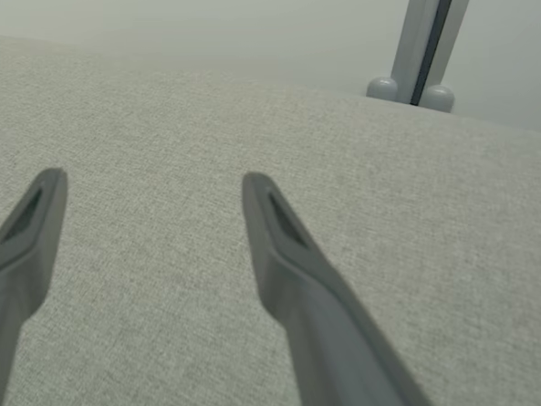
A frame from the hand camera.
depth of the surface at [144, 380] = 0.199 metres
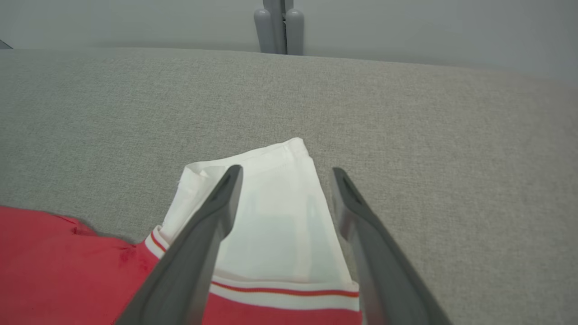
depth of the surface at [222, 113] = 0.223 metres
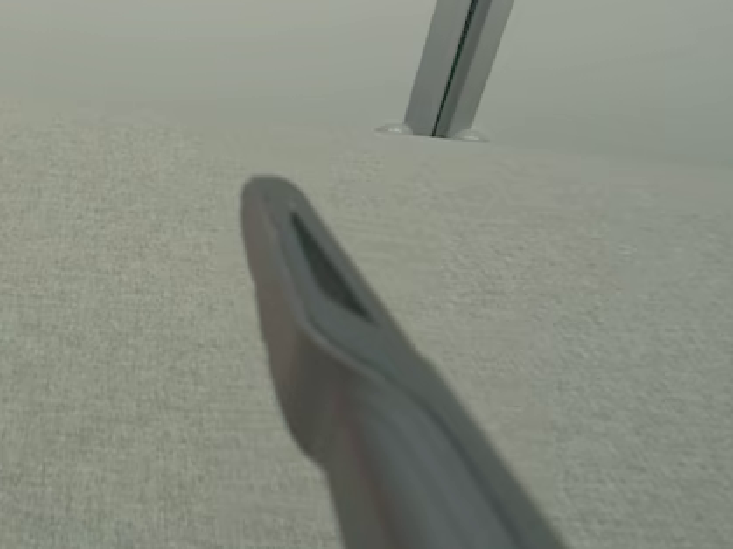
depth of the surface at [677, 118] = 0.875 metres
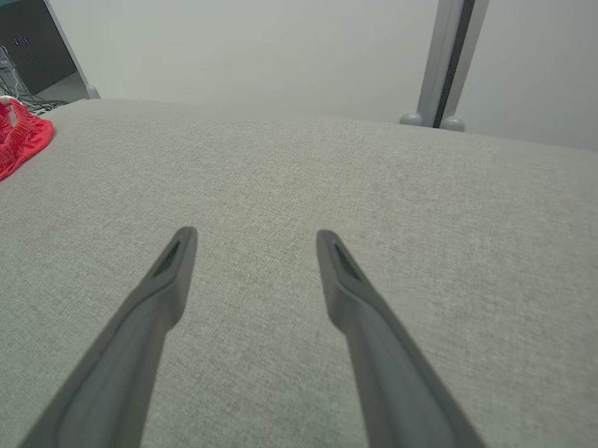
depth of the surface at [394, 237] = 0.209 metres
